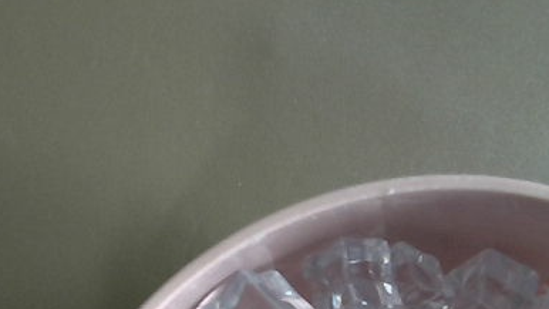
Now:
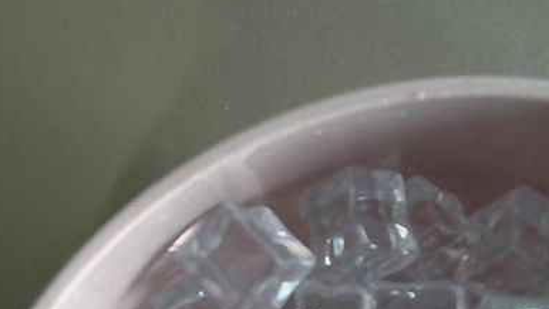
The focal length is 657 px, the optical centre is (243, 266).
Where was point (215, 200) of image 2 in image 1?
[234, 268]
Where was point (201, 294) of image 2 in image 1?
out of view
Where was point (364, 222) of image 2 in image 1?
[357, 282]
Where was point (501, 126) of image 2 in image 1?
[460, 207]
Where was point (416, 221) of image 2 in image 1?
[400, 279]
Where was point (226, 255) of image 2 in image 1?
out of view
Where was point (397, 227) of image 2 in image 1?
[385, 285]
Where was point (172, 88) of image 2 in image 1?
[193, 168]
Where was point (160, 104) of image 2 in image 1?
[182, 182]
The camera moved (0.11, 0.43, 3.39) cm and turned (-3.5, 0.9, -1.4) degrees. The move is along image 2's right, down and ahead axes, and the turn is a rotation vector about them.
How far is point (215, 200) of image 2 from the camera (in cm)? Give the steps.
Match in image 1: (234, 268)
Lens distortion: small
Without the rotation = (234, 268) rotated by (3.5, -0.9, 1.4) degrees = (224, 227)
Shift in y = 227 − 200 = 27 px
Pixels from centre = 227 − 266 = -39 px
Depth = (focal length × move down − pixels from centre × move ahead) ÷ shift = (657 × 0.43 − (-39) × 3.39) ÷ 27 = (282.51 − (-132.21)) ÷ 27 = 414.72 ÷ 27 = 15.4 cm
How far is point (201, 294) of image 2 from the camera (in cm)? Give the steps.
Match in image 1: out of view, so can't triangulate
Depth ≈ 15.8 cm
